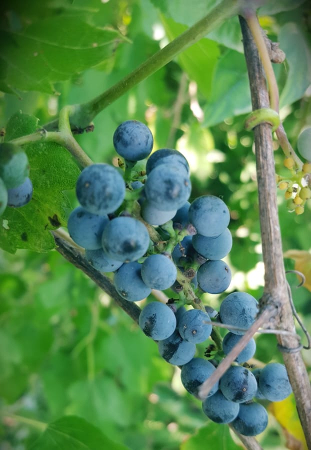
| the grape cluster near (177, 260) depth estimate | 21.0 centimeters |
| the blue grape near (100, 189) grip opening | 1.3 centimeters |
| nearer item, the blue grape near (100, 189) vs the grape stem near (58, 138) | The blue grape |
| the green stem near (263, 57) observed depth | 22.0 centimeters |
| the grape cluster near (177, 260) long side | 9.7 centimeters |
